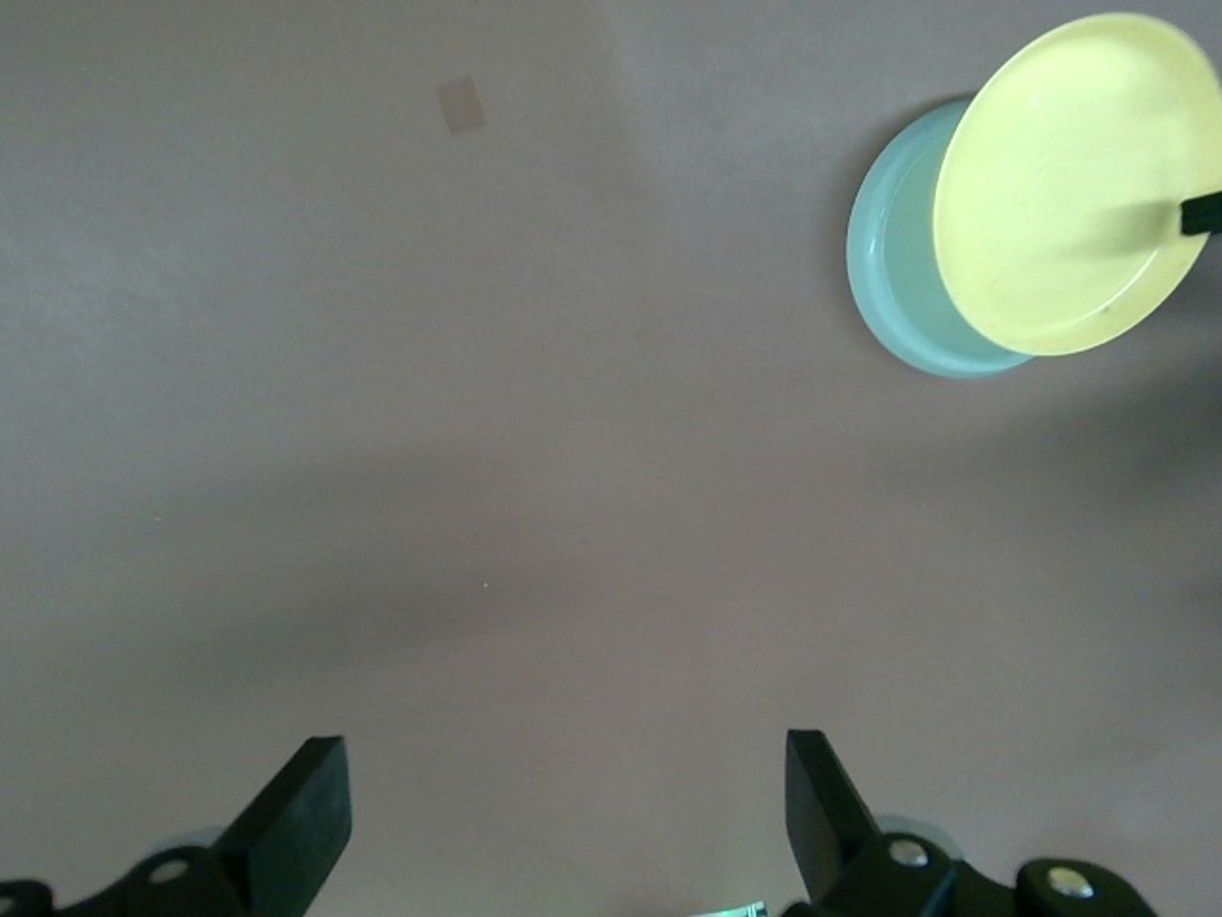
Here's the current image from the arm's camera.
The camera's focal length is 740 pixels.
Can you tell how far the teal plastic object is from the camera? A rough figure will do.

47 centimetres

